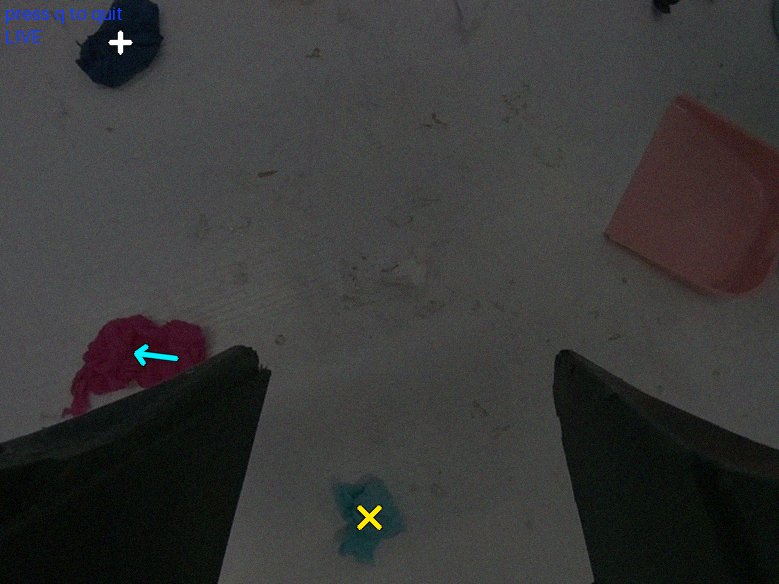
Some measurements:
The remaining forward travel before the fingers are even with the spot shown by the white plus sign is 23.8 centimeters.
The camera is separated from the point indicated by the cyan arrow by 30.8 centimeters.
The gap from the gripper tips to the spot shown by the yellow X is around 21.1 centimeters.
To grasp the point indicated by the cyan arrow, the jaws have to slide left.
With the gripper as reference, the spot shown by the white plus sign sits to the left.
